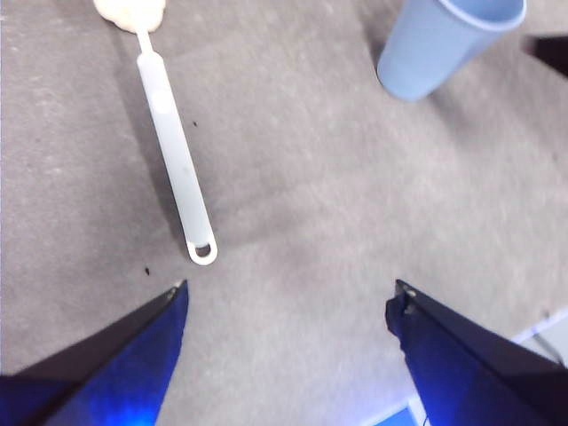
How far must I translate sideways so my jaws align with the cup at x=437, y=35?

right by 4.1 in

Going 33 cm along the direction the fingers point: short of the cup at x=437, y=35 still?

nope

